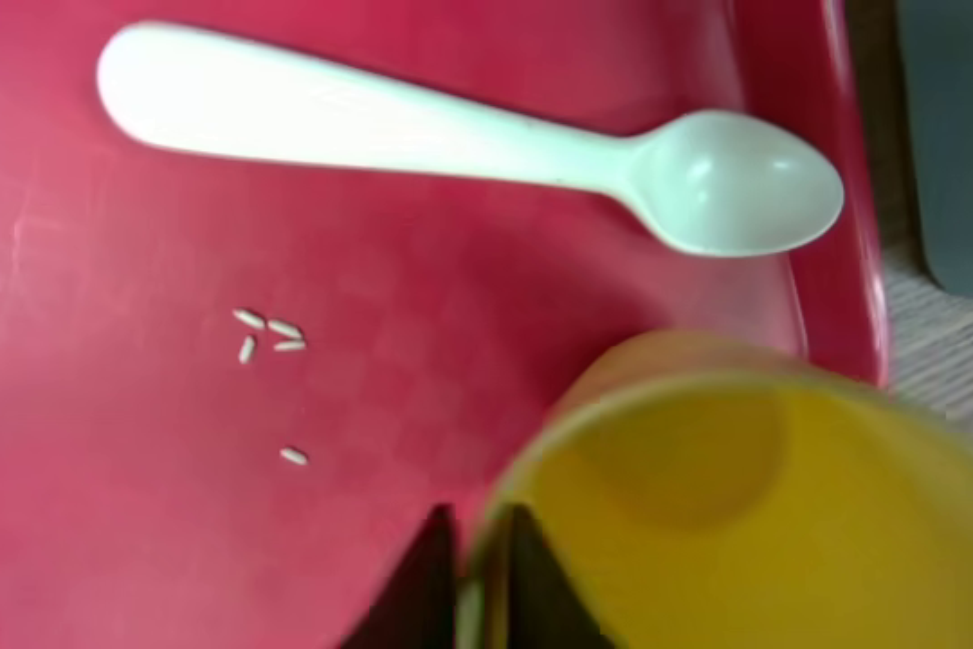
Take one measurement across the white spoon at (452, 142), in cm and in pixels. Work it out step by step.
Actual size ≈ 15.9 cm
Opposite edges: (97, 88), (842, 203)
Apparent size = sqrt((842 - 97)^2 + (203 - 88)^2) = 754 px
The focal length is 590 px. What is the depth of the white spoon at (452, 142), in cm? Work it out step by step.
Distance = focal length * actual size / apparent size = 590 * 15.9 / 754 = 12.4 cm
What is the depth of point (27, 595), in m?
0.140
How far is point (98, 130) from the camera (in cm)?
11.4
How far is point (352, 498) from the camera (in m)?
0.150
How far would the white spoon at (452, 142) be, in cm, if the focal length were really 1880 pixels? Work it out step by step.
Distance = focal length * actual size / apparent size = 1880 * 15.9 / 754 = 39.6 cm
